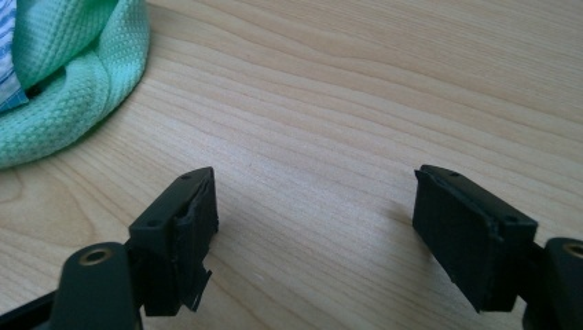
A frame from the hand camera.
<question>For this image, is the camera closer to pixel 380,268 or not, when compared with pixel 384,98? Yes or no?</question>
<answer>yes</answer>
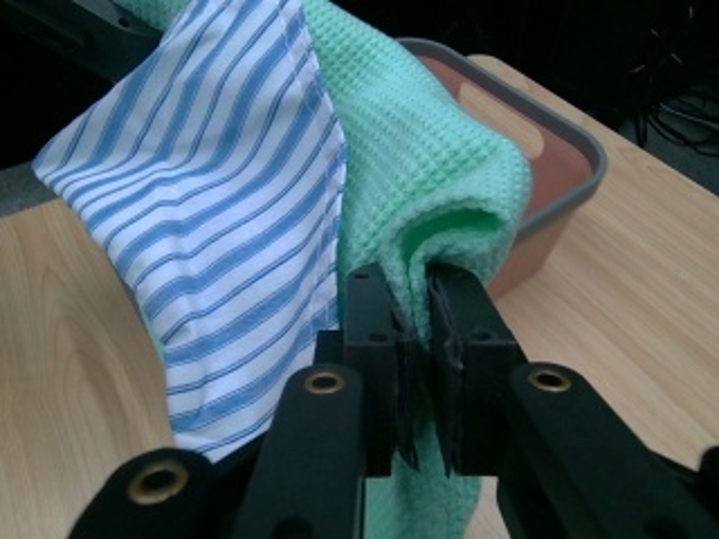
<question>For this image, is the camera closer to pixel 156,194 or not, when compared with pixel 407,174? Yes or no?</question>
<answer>no</answer>
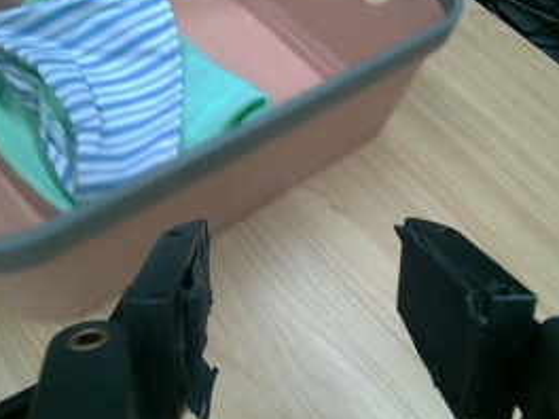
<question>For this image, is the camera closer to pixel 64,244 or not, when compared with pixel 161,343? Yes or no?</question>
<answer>no</answer>
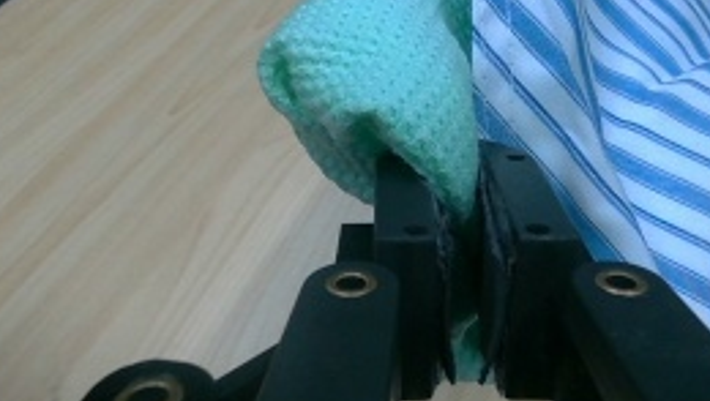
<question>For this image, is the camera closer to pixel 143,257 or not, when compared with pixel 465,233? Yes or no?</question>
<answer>no</answer>
